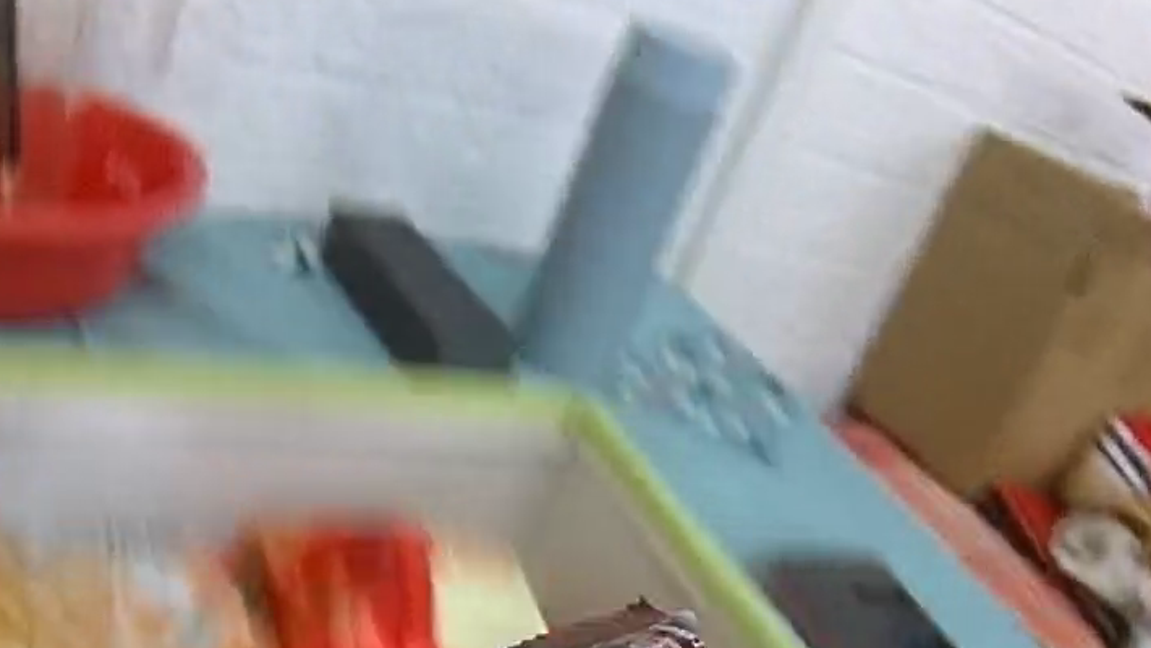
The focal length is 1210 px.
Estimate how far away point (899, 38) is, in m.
0.792
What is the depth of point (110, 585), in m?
0.293
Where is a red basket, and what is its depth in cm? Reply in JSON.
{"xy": [107, 177], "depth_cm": 54.7}
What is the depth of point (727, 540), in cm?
55.3
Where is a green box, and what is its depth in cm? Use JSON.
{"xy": [72, 439], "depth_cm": 31.8}
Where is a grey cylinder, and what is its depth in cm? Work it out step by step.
Location: (664, 96)
Opposite edges: (570, 187), (673, 227)
Apparent span = sqrt((673 - 570)^2 + (227 - 187)^2) = 110 px
Physical span ≈ 5.5 cm
Distance from the camera = focal length * physical span / apparent span = 1210 * 5.5 / 110 = 60.5 cm
